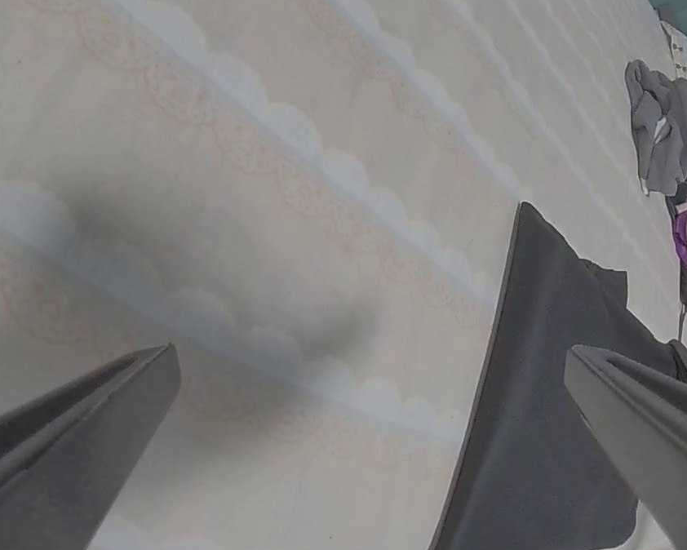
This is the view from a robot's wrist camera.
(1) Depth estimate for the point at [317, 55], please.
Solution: 0.162 meters
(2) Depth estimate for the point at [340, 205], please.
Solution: 0.171 meters
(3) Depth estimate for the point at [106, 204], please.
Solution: 0.116 meters
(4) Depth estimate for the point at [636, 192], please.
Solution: 0.471 meters
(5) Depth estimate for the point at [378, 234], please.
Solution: 0.184 meters
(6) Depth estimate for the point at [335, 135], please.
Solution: 0.169 meters
